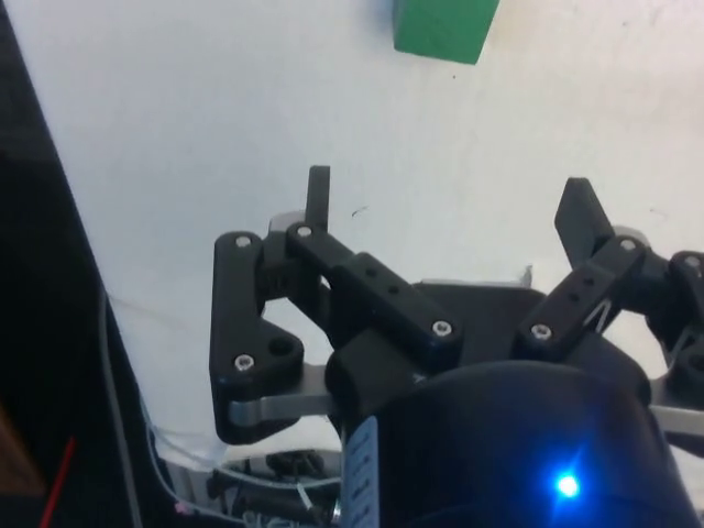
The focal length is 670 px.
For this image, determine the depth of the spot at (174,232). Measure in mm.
Around 560 mm

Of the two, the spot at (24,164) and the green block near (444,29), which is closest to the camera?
The green block near (444,29)

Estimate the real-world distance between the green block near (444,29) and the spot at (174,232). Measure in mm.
Around 291 mm

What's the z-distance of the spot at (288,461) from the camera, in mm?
Around 845 mm

